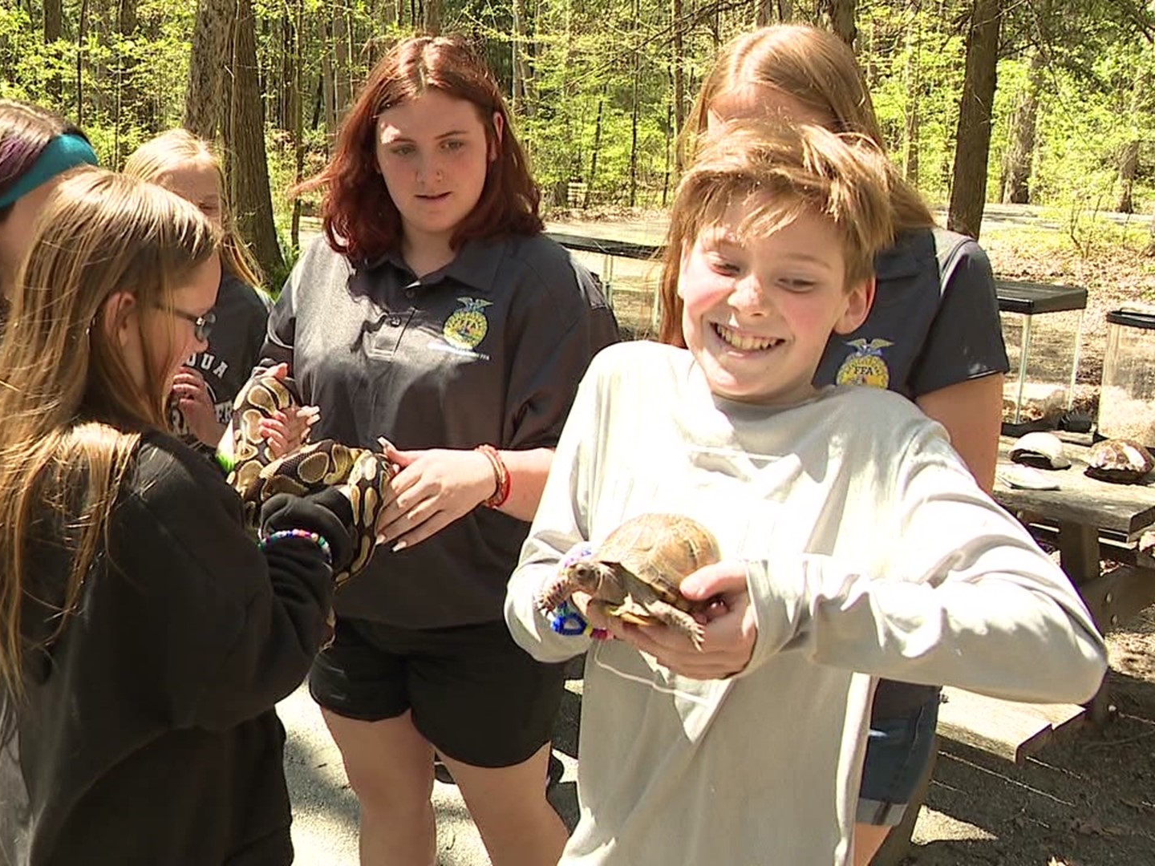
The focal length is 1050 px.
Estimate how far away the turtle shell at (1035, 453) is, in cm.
489.8
